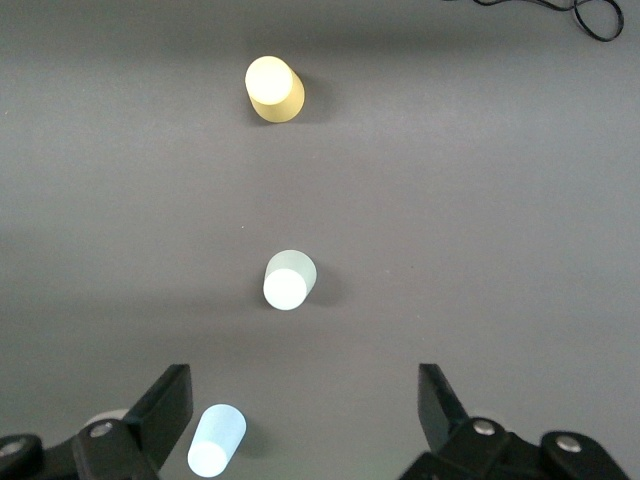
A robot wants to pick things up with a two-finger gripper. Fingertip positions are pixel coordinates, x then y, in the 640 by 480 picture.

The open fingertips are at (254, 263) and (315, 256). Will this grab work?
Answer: No

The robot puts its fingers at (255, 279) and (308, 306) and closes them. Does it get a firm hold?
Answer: Yes

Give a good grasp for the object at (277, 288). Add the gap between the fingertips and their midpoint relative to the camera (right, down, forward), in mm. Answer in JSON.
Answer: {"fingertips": [[261, 270], [316, 289]], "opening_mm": 81, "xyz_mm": [-47, 53, 536]}

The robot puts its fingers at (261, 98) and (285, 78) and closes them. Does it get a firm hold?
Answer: No

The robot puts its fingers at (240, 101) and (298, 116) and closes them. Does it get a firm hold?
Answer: No

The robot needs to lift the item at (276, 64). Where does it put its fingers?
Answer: [[246, 106], [300, 70]]

